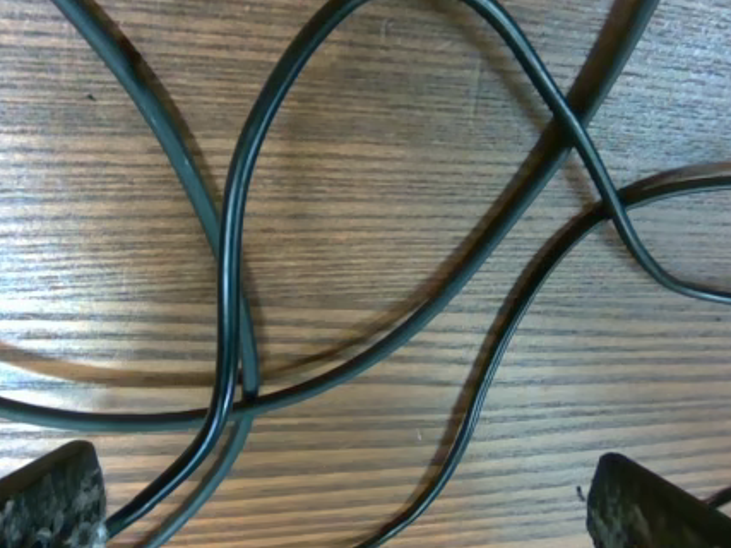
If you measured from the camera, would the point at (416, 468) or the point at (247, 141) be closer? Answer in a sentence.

Between the point at (247, 141) and the point at (416, 468), the nearer to the camera turns out to be the point at (247, 141).

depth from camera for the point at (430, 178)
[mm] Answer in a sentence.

In camera coordinates, the point at (430, 178) has a depth of 122 millimeters.

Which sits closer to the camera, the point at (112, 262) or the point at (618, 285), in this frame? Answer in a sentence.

Comparing the point at (112, 262) and the point at (618, 285), the smaller distance from the camera belongs to the point at (112, 262).

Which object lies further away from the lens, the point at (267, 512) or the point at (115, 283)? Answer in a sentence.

Of the point at (267, 512) and the point at (115, 283), the more distant from the viewpoint is the point at (267, 512).

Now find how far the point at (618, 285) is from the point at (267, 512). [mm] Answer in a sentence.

distance from the point at (267, 512) to the point at (618, 285) is roughly 118 millimeters

